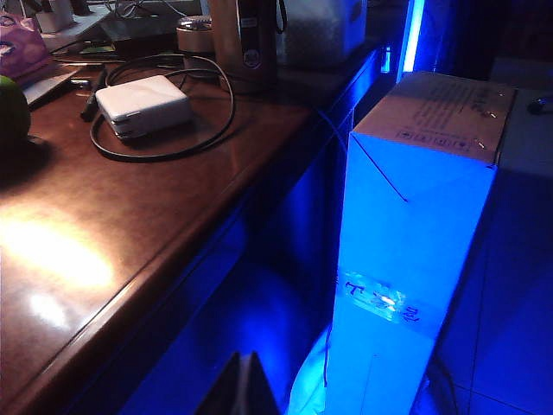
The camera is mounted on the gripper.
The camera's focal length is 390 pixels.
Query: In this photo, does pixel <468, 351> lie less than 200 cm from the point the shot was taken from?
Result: yep
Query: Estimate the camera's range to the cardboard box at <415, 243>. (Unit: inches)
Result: 14 in
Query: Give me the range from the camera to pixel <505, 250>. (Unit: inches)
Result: 52 in
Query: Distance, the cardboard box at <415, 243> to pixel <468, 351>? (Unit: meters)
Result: 0.84 m
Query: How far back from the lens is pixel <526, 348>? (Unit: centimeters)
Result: 103 cm
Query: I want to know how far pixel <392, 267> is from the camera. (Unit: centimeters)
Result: 38 cm
